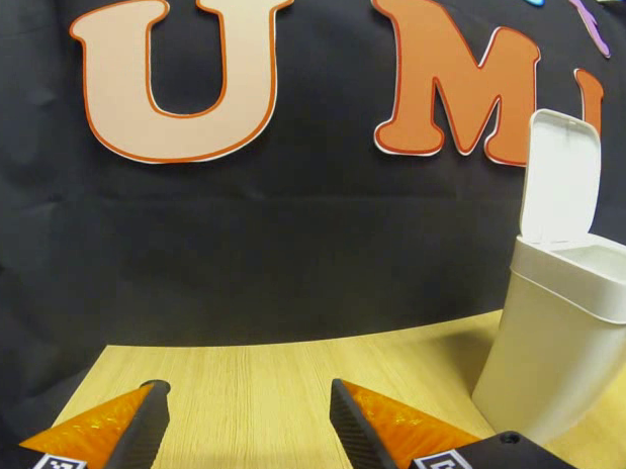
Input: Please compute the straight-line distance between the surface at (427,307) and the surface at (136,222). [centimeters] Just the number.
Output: 56.8
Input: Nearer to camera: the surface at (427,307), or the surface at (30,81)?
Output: surface at (30,81)
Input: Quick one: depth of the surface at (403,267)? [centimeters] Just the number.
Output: 57.1
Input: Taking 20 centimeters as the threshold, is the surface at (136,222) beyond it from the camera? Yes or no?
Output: Yes
